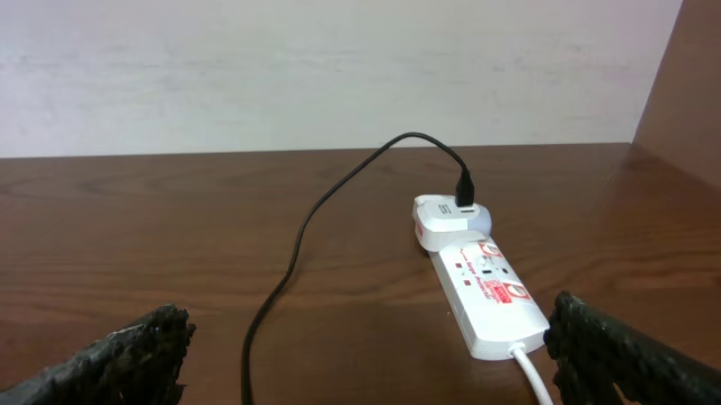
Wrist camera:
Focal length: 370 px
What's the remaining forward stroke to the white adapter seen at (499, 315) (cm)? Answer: approx. 14.8 cm
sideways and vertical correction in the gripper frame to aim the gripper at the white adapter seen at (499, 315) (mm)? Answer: 109 mm right and 127 mm down
